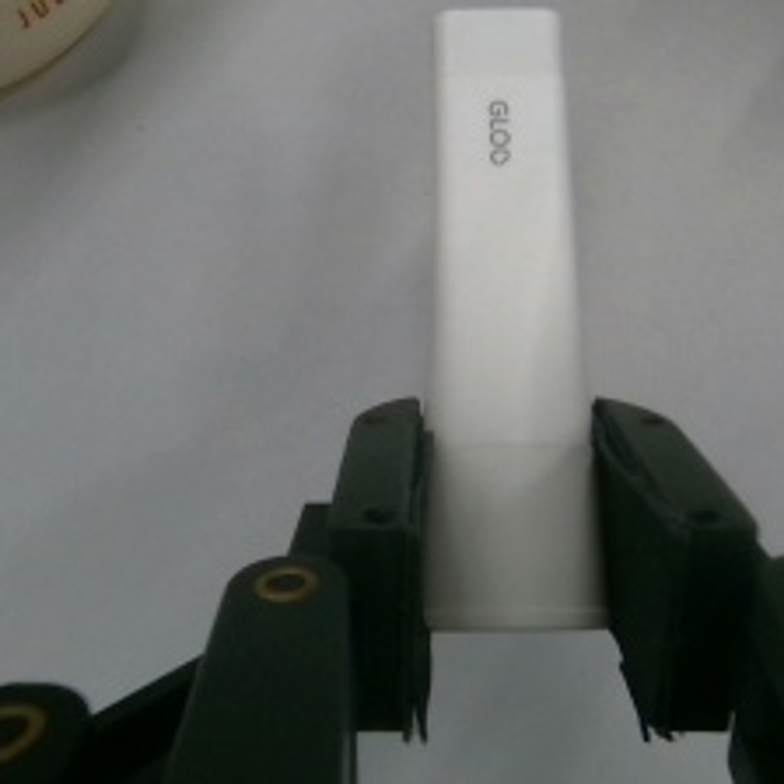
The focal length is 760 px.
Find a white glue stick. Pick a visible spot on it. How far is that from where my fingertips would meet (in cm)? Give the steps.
Where the fingertips would meet: at (492, 470), depth ≈ 11.4 cm
White glue stick: at (512, 526), depth ≈ 8.0 cm
Ahead = object depth - fingertip depth = 8.0 - 11.4 = -3.4 cm
Right of the fingertips ≈ -0.1 cm
Down from the fingertips ≈ 0.4 cm
Straight-line distance = √(ahead² + right² + down²) = √((-3.4)² + (-0.1)² + 0.4²) = 3.4 cm
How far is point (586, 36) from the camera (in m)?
0.172
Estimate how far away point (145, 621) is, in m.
0.136
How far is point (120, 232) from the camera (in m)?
0.151
